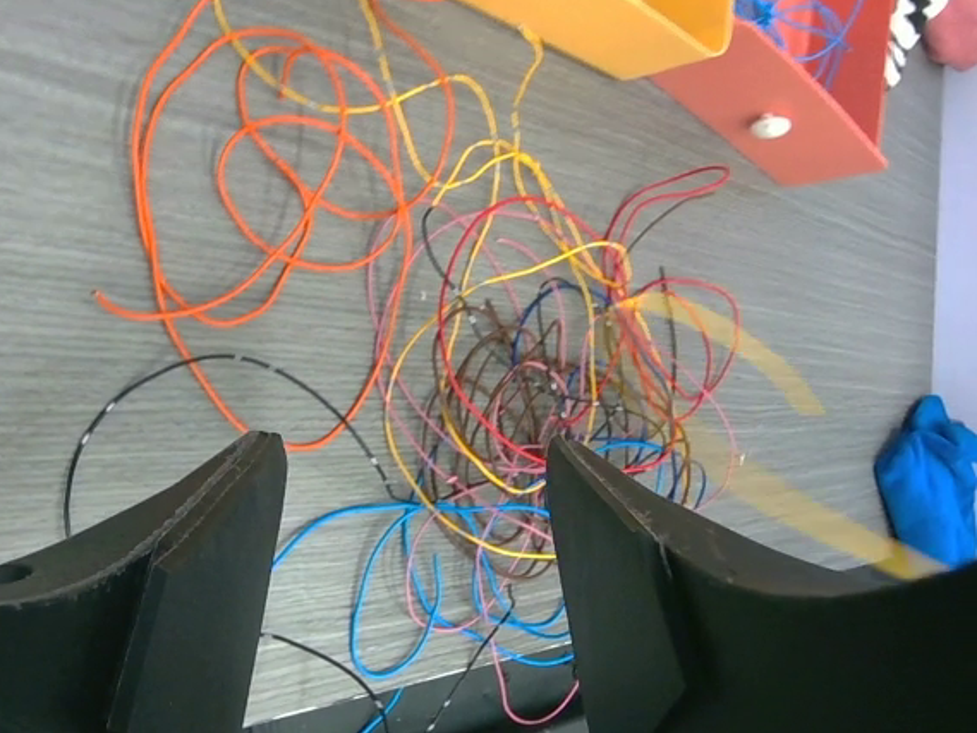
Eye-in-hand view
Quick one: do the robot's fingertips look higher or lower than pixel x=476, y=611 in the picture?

Higher

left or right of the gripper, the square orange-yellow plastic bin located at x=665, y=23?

Right

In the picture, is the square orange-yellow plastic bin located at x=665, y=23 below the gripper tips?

No

